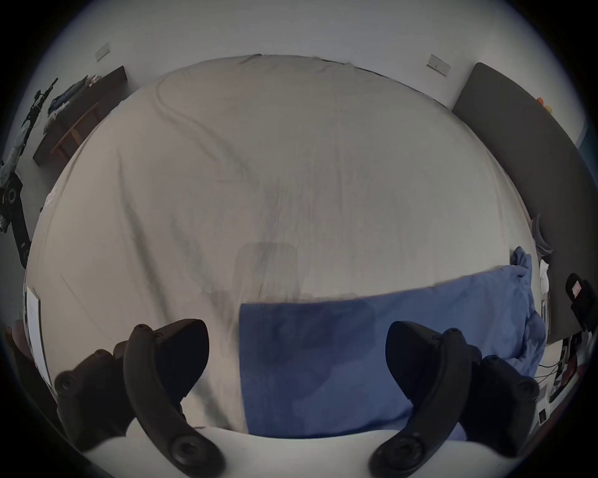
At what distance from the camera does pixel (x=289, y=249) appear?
15.9 centimetres
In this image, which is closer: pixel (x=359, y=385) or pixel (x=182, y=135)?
Pixel (x=359, y=385)
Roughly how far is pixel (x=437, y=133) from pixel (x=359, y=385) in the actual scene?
60.9 centimetres
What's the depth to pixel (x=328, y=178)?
20.2 centimetres
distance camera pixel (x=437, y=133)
35.1 centimetres
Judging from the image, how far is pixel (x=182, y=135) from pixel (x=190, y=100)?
19.8 centimetres
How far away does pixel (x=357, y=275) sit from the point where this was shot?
15.4 centimetres
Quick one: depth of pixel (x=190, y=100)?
29.5 centimetres
